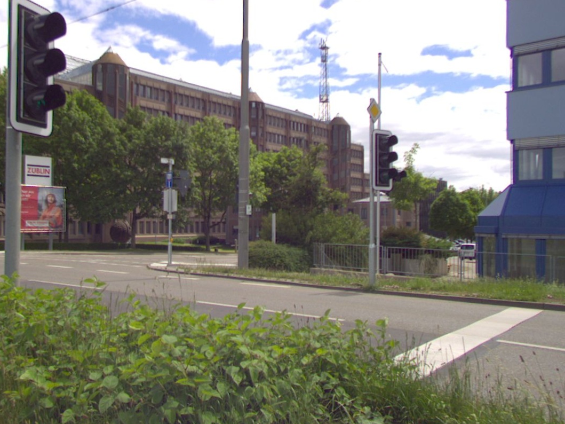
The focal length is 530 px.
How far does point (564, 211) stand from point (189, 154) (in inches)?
1042

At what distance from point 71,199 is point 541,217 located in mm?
32557

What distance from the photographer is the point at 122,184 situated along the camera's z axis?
4093cm

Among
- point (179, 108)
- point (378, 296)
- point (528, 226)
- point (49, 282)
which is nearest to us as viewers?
point (378, 296)

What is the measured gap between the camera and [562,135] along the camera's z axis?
21514 millimetres

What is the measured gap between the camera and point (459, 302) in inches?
414

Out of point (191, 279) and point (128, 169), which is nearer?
point (191, 279)

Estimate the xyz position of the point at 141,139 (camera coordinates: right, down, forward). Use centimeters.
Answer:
(-1115, -550, 4072)

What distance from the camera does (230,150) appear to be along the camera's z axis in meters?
49.7

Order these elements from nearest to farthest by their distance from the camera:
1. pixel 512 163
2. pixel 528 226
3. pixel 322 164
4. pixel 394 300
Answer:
pixel 394 300 < pixel 528 226 < pixel 512 163 < pixel 322 164

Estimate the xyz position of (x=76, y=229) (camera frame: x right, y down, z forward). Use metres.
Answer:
(-25.72, 2.14, 63.62)

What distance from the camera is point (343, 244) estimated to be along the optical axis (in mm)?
19701

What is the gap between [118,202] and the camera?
38.5 m

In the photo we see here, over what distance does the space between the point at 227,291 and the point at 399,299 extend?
361 centimetres

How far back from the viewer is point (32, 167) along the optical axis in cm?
3601

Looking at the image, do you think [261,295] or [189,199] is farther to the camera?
[189,199]

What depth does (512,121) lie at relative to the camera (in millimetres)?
22442

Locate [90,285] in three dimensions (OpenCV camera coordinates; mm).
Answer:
(-4608, 1721, 12334)

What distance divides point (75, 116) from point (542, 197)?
109 ft

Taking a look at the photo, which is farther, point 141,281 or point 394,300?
point 141,281

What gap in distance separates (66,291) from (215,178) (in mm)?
39265

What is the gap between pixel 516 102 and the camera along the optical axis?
73.5ft

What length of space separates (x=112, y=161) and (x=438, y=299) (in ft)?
123
